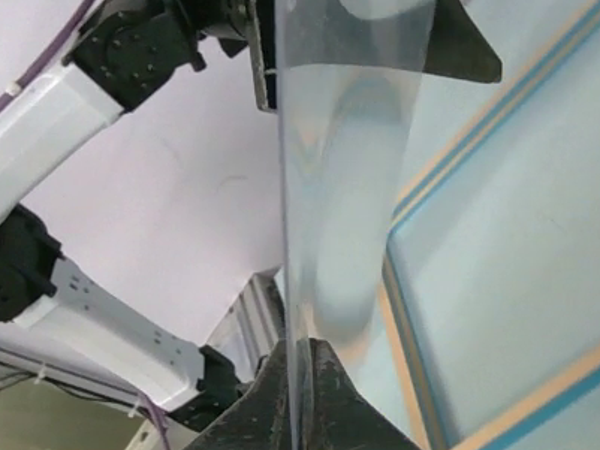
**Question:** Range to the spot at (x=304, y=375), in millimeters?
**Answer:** 111 millimeters.

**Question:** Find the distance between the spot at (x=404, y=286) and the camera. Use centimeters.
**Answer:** 69.8 centimeters.

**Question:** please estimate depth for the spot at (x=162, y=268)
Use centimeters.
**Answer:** 99.2 centimeters.

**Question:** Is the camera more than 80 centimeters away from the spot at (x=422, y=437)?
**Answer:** No.

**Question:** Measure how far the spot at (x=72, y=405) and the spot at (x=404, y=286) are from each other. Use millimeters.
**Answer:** 664 millimeters.

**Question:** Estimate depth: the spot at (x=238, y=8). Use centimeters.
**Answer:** 42.4 centimeters.

